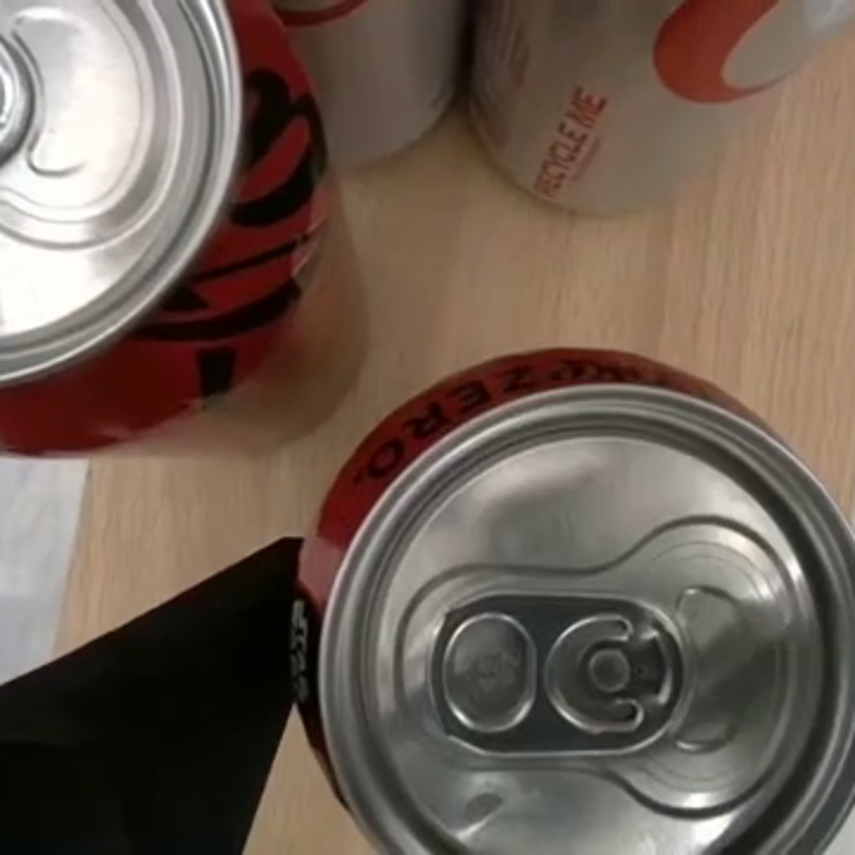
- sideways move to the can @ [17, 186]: left by 51 millimetres
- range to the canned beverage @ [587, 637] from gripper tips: 36 millimetres
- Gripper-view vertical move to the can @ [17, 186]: up
